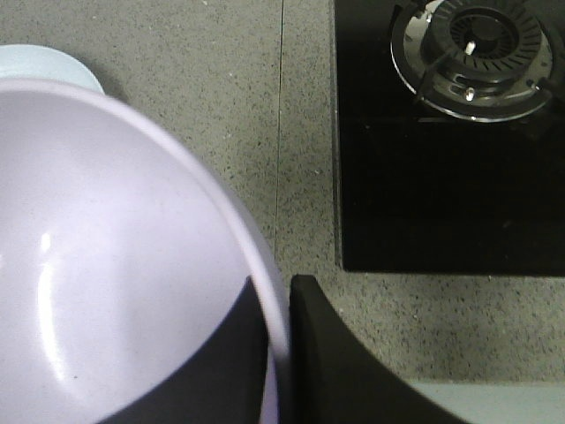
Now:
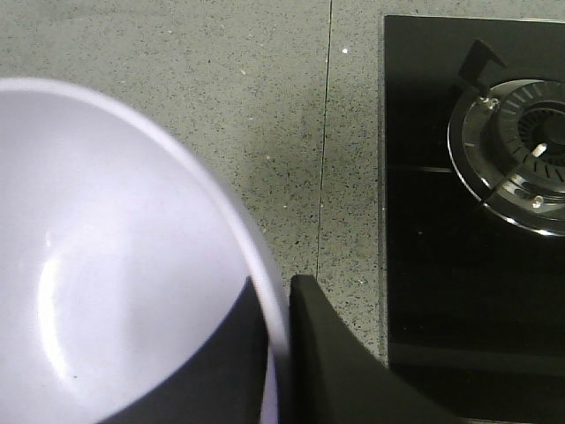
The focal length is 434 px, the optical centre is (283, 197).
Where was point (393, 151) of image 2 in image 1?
[343, 62]
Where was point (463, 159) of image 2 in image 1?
[404, 63]
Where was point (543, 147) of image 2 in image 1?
[472, 44]
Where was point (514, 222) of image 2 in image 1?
[449, 111]
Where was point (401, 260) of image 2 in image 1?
[351, 150]
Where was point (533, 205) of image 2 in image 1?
[467, 98]
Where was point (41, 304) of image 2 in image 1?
moved
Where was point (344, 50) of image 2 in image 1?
out of view
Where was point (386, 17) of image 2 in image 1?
out of view
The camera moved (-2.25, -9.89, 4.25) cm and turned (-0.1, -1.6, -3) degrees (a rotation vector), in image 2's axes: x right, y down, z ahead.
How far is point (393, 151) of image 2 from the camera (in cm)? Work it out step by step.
Match in image 1: (343, 62)
Lens distortion: small
Without the rotation = (343, 62) rotated by (0.1, 1.6, 3) degrees = (362, 64)
Disparity in y = 64 - 151 = -87 px
Pixels from centre = 64 - 197 = -133 px
Depth = (focal length * move down - pixels from centre * move ahead) / disparity = (434 * (-9.89) - (-133) * 4.25) / (-87) = (-4292.26 - (-565.25)) / (-87) = -3727.01 / (-87) = 42.8 cm
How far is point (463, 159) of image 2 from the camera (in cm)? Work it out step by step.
Match in image 1: (404, 63)
Lens distortion: small
Without the rotation = (404, 63) rotated by (0.1, 1.6, 3) degrees = (424, 68)
Disparity in y = 68 - 159 = -91 px
Pixels from centre = 68 - 197 = -129 px
Depth = (focal length * move down - pixels from centre * move ahead) / disparity = (434 * (-9.89) - (-129) * 4.25) / (-91) = (-4292.26 - (-548.25)) / (-91) = -3744.01 / (-91) = 41.1 cm
